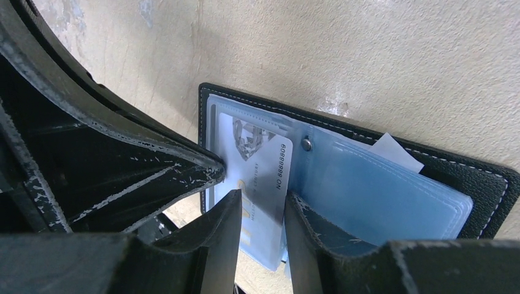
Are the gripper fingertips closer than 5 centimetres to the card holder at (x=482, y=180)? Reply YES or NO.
NO
